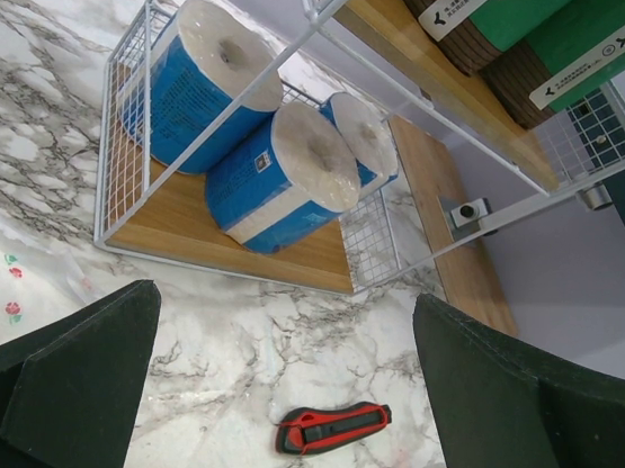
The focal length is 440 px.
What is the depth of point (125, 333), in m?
0.122
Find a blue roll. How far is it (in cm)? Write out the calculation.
Position in the image: (368, 137)
Edges: (341, 93), (384, 183)
Size in the image = √((384 − 341)² + (183 − 93)²) = 100 px
Physical size ≈ 11.2 cm
Distance from the camera = focal length × physical size ÷ size in the image = 440 × 11.2 ÷ 100 = 49.3 cm
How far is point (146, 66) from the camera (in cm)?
33.8
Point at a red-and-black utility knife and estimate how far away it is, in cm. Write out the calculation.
Position in the image: (309, 430)
Edges: (331, 410), (335, 448)
Size in the image = √((335 − 331)² + (448 − 410)²) = 38 px
Physical size ≈ 3.4 cm
Distance from the camera = focal length × physical size ÷ size in the image = 440 × 3.4 ÷ 38 = 39.4 cm
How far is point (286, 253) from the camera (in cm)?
46.8
